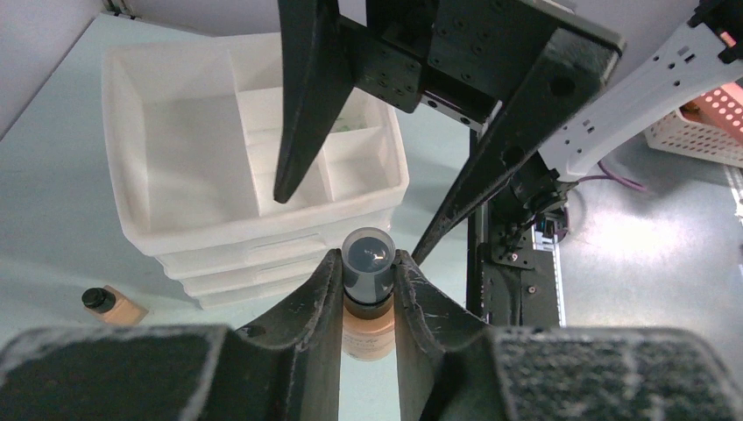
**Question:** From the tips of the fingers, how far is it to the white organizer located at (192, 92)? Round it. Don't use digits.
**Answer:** Thirty-one centimetres.

